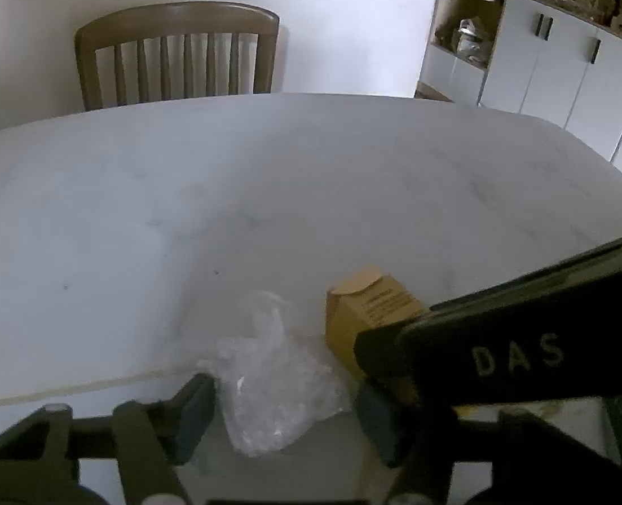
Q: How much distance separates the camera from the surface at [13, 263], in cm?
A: About 19.5 cm
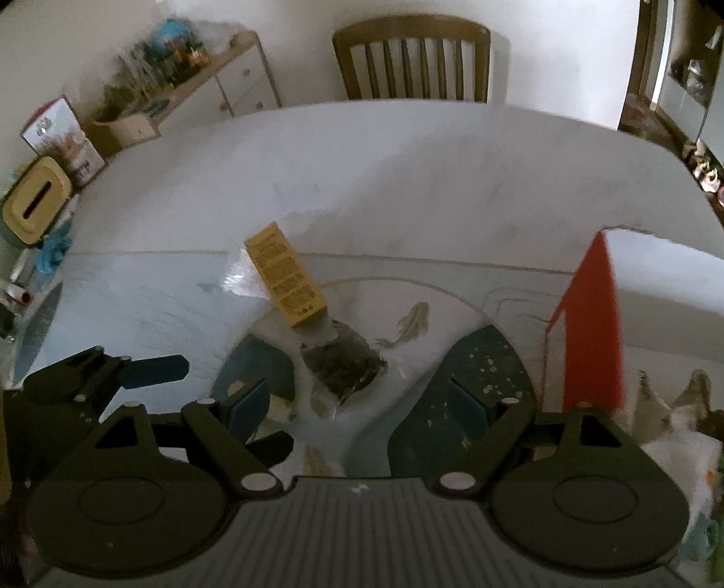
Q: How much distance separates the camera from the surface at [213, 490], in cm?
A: About 4.8 cm
